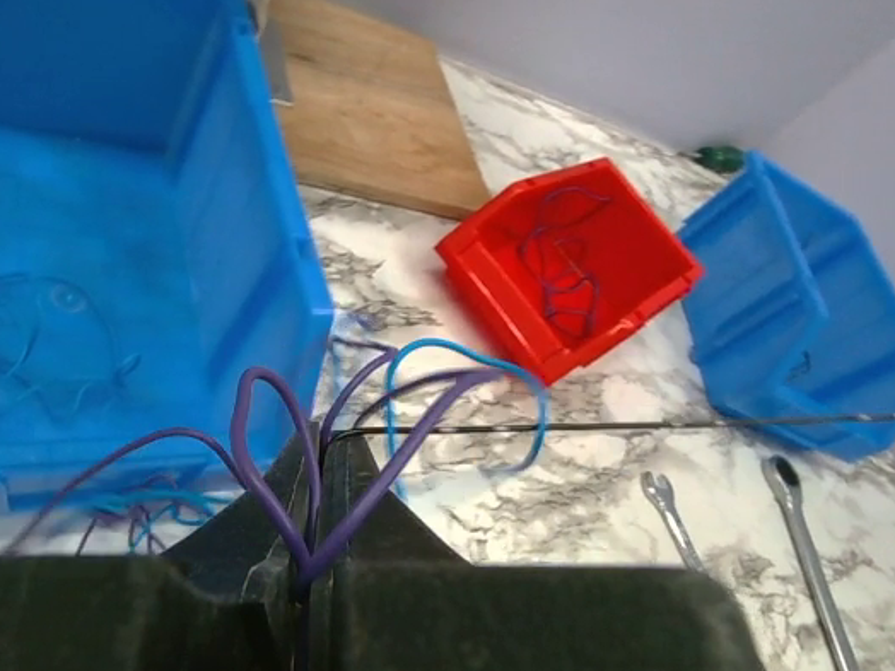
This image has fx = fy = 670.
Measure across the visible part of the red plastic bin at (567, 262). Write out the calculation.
Real size ≈ 12.2 cm
Opposite edges: (508, 187), (624, 339)
Size in the image = √((624 − 508)² + (339 − 187)²) = 191 px
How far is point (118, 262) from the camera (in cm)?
34.9
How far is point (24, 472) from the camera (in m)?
0.225
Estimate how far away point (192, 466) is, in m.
0.258
